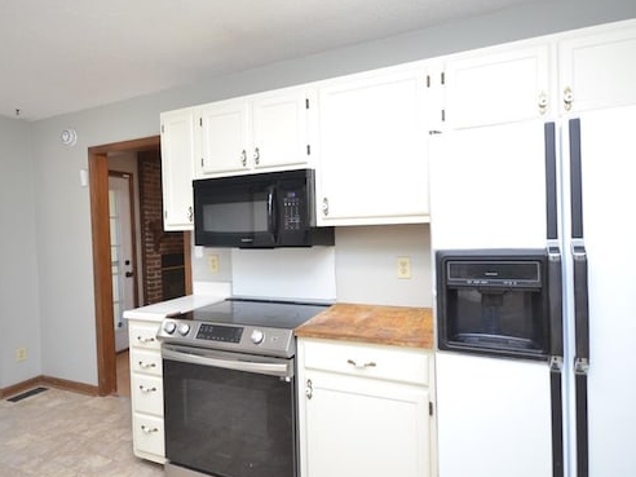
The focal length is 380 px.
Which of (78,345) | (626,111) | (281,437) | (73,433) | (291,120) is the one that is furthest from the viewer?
(78,345)

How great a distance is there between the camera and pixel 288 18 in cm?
201

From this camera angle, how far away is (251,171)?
225 centimetres

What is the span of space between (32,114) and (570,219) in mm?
4156

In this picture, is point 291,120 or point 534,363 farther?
point 291,120

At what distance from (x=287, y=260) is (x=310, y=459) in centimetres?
116

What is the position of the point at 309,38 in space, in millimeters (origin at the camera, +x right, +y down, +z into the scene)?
(-52, -1170, 2234)

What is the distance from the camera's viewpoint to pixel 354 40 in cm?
230

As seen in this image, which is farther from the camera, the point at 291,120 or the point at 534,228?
the point at 291,120

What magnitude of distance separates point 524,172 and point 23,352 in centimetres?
430

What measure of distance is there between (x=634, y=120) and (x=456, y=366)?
1018 mm

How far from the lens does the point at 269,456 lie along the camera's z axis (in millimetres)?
1844

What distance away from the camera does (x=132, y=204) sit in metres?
4.64

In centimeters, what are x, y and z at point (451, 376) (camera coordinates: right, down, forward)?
(52, 53, 150)

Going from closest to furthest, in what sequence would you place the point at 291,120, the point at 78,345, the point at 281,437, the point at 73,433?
the point at 281,437
the point at 291,120
the point at 73,433
the point at 78,345

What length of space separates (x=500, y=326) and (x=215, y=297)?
1881mm

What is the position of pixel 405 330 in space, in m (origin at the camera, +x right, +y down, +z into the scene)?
(0.40, 0.42, 1.78)

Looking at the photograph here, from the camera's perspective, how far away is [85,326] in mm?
3370

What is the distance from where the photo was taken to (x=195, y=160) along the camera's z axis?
2412 mm

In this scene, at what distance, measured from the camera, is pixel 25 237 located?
3545 mm

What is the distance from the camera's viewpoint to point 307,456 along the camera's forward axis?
182cm

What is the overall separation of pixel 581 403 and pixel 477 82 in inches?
53.0
